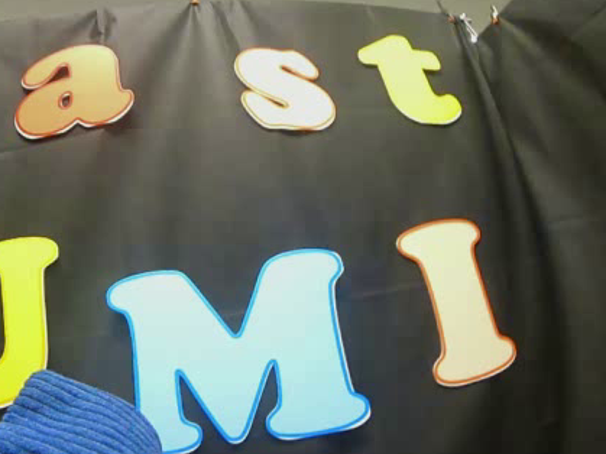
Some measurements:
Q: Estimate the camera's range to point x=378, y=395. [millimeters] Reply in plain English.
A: Seen from the camera, point x=378, y=395 lies at a depth of 636 millimeters.
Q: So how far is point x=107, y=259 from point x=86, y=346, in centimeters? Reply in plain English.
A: A straight line from point x=107, y=259 to point x=86, y=346 would be 14.9 centimeters long.
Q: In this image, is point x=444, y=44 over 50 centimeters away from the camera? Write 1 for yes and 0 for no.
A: 1
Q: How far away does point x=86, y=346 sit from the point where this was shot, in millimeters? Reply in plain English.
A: In this image, the depth of point x=86, y=346 is roughly 561 millimeters.
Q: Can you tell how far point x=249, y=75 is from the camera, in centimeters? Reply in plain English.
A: In camera coordinates, point x=249, y=75 has a depth of 85.0 centimeters.
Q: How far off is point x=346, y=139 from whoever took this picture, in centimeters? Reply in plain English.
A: From where the picture was taken, point x=346, y=139 is about 82.8 centimeters away.
